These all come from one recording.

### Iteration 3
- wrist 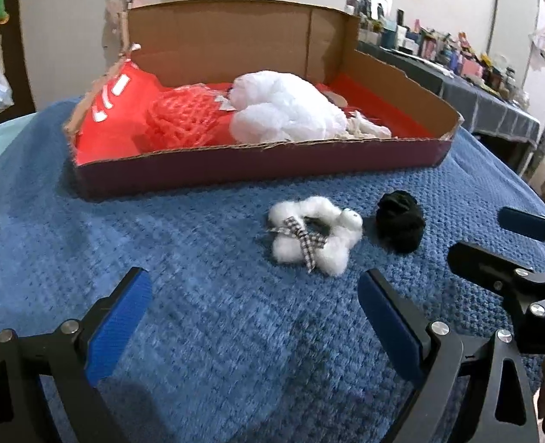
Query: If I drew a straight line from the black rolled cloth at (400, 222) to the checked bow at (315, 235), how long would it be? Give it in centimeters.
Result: approx 6.0 cm

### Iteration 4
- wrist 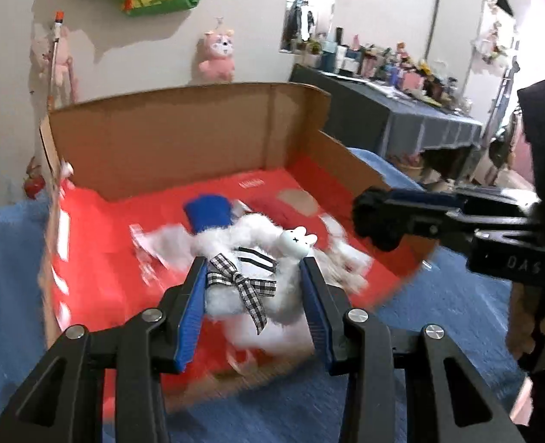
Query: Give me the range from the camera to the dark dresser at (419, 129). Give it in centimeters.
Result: I'd say 94.4 cm.
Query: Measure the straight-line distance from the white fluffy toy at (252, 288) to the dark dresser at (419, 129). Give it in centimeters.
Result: Best guess: 112.0 cm.

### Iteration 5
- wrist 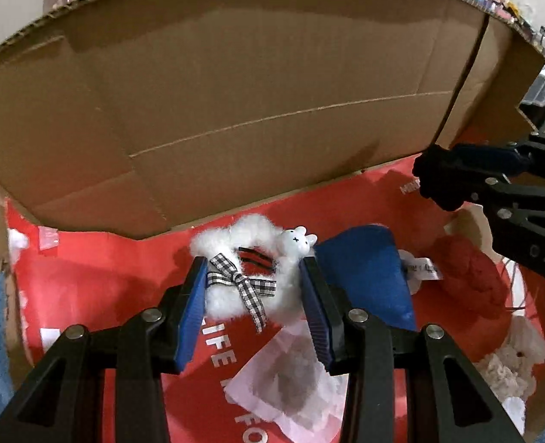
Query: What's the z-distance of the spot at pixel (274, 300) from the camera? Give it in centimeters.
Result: I'd say 10.9 cm.
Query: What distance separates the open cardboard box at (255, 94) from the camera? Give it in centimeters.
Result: I'd say 9.6 cm.
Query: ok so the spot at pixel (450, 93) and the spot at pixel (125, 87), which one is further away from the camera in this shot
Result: That would be the spot at pixel (450, 93).
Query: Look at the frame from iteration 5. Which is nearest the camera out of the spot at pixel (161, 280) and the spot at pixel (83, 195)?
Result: Closer: the spot at pixel (83, 195)
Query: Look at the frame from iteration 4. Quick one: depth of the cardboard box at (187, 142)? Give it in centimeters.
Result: Maybe 30.5 cm.
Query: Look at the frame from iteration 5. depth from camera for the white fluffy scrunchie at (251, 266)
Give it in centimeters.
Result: That's 12.6 cm.
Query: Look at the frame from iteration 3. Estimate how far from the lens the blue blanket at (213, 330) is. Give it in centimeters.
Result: Its depth is about 12.3 cm.
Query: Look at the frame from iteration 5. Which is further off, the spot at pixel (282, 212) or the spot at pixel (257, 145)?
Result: My answer is the spot at pixel (282, 212).
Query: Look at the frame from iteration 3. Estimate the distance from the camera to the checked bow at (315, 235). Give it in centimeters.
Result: Around 15.6 cm.
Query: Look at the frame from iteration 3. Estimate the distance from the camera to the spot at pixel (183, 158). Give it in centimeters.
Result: I'd say 16.1 cm.
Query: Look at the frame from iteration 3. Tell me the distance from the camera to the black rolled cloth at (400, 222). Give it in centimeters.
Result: 16.3 cm or so.
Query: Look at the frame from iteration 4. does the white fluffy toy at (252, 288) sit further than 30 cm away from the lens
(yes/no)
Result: no
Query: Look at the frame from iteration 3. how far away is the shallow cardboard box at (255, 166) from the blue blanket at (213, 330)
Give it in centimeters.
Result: The distance is about 11.5 cm.
